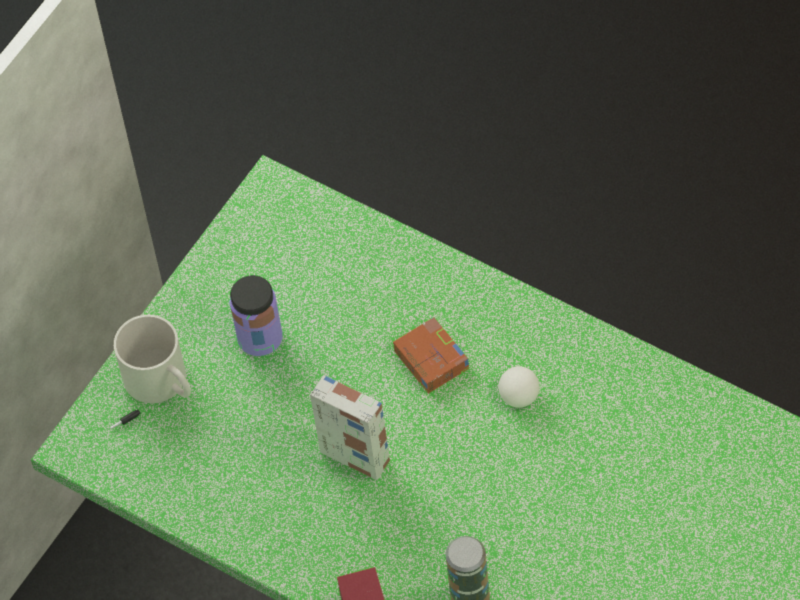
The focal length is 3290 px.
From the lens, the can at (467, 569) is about 4.30 metres away.
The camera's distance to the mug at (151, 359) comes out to 4.65 metres.
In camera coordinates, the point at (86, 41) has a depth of 4.81 metres.
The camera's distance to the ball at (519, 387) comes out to 4.53 metres.
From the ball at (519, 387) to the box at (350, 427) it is 0.26 metres.
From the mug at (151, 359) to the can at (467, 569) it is 0.62 metres.
